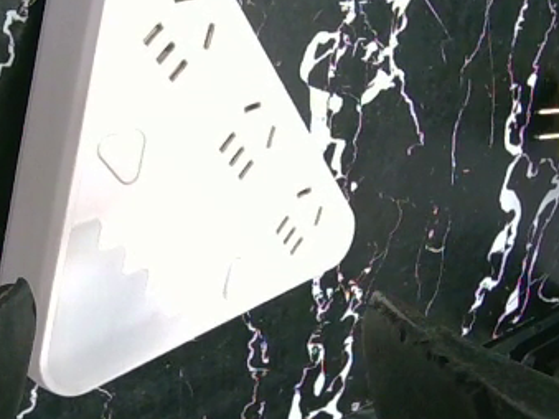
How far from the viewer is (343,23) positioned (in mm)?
251

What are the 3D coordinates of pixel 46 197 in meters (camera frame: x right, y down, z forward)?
(-0.060, -0.003, 0.161)

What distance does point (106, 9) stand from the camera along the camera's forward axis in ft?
0.499

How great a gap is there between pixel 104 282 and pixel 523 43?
24.8 cm

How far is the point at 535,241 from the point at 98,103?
1.096 feet

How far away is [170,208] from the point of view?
183mm

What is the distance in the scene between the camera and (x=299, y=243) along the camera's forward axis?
22.8cm

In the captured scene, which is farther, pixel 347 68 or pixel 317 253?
pixel 347 68

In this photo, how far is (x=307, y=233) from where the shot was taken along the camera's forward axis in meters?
0.229

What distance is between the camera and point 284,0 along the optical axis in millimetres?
229

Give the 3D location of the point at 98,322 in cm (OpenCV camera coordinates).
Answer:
(-5.0, 3.1, 17.4)

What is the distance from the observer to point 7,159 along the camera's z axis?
18.7 cm

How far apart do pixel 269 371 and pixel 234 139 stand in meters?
0.152

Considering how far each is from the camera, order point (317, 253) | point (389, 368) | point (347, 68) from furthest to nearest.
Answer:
1. point (347, 68)
2. point (317, 253)
3. point (389, 368)

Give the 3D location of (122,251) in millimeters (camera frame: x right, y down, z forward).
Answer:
(-43, 12, 175)

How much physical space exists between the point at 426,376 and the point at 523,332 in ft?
1.261

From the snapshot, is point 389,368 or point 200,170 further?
point 200,170

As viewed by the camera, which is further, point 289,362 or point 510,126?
point 510,126

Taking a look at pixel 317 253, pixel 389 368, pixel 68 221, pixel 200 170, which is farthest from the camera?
pixel 317 253

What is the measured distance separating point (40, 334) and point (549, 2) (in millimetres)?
285

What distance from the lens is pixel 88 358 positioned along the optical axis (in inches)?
6.87

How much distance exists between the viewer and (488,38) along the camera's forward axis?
309 mm

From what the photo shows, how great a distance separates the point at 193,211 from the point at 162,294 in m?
0.026
